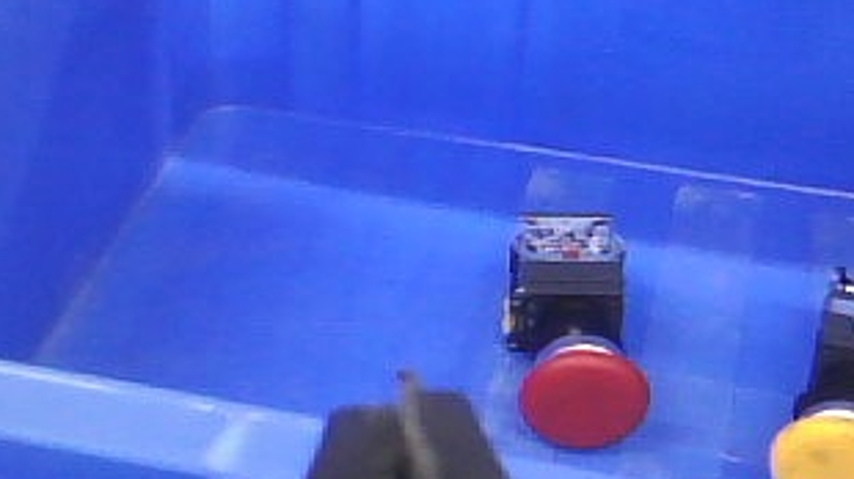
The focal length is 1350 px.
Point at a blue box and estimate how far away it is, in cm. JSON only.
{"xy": [147, 141], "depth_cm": 48.5}
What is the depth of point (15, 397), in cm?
20.3
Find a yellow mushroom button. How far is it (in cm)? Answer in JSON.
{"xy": [838, 463], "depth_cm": 35.5}
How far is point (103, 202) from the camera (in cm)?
45.3
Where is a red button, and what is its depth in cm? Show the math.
Location: (588, 395)
Edge pixels: (522, 396), (648, 396)
Apparent span = 648 - 522 = 126 px
True span: about 3.6 cm
Depth = focal length * true span / apparent span = 1350 * 3.6 / 126 = 38.6 cm
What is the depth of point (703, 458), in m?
0.39
